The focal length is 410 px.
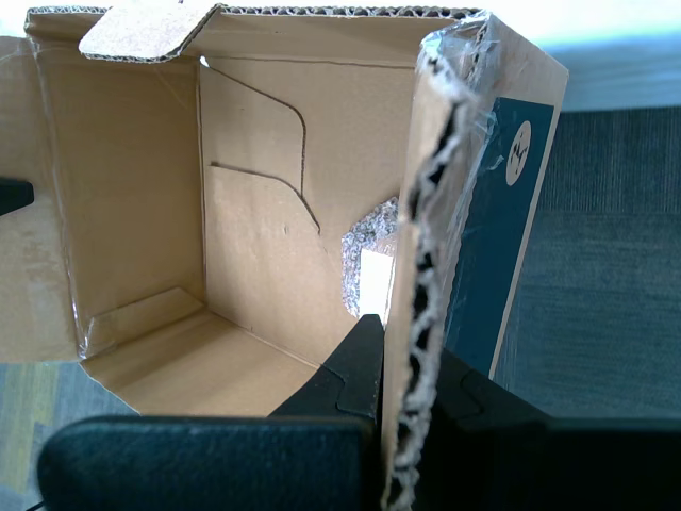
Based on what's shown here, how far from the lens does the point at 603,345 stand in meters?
0.212

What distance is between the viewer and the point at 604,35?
0.209 meters

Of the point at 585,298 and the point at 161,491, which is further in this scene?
the point at 585,298

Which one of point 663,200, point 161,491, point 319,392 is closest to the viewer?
point 161,491

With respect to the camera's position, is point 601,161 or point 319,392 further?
point 601,161

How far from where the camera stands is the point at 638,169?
0.206 meters

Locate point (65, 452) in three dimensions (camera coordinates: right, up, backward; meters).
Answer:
(-0.023, -0.017, -0.034)

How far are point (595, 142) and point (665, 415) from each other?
141mm

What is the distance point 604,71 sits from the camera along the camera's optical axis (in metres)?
0.209

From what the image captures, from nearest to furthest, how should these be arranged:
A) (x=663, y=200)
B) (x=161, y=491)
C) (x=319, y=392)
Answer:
(x=161, y=491) → (x=319, y=392) → (x=663, y=200)

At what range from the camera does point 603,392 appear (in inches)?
8.32

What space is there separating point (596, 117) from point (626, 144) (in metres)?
0.021

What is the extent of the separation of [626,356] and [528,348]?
4.7 cm

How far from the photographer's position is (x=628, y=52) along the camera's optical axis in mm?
205

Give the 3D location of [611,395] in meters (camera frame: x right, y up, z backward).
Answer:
(0.137, -0.072, -0.209)

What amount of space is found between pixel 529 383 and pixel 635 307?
6.8cm

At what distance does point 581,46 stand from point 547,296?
13.4 cm

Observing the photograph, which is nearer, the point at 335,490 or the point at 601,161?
the point at 335,490

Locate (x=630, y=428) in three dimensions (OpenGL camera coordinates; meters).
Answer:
(0.024, -0.015, -0.034)

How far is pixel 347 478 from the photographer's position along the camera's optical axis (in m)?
0.035

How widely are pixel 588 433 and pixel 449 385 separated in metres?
0.033

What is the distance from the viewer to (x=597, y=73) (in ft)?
0.692

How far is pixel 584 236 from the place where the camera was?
21.8 cm
